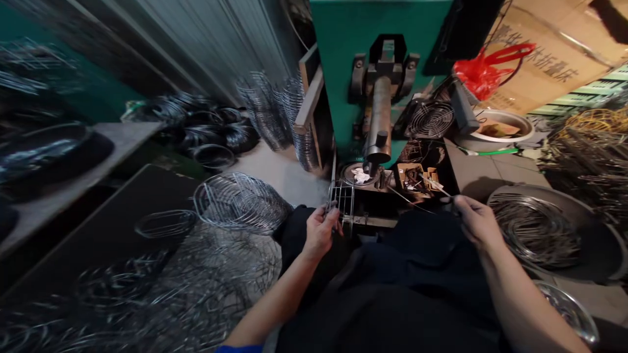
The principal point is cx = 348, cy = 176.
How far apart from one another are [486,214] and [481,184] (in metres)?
0.531

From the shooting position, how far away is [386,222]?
819 mm

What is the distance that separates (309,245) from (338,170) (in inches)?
27.35

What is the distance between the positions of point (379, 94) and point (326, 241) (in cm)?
42.2

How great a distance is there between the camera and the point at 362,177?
845 mm

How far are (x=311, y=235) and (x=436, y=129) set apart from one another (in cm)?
57.6

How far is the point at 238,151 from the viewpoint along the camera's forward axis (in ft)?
4.114

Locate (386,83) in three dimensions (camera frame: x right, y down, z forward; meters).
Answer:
(0.088, -0.283, 0.354)

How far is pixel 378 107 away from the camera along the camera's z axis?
1.018 feet

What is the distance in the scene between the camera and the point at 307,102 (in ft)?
1.308

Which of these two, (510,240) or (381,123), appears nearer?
(381,123)

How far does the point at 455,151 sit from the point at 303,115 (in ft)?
2.630

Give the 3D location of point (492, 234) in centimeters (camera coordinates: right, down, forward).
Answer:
(26.5, 14.1, 28.2)

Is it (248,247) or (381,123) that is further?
(248,247)

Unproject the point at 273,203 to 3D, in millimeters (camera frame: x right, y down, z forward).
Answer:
(-248, 122, 513)

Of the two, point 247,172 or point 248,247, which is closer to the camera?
point 248,247

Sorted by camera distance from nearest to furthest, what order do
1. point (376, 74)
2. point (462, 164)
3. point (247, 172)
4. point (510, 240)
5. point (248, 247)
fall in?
point (376, 74) < point (510, 240) < point (462, 164) < point (248, 247) < point (247, 172)

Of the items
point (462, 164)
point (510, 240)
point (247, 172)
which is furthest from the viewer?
point (247, 172)

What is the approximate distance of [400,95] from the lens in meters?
0.424

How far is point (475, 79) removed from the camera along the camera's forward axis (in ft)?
1.453

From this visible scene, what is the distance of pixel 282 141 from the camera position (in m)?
1.208

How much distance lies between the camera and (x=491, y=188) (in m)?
0.707

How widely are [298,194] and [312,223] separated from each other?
0.745 metres
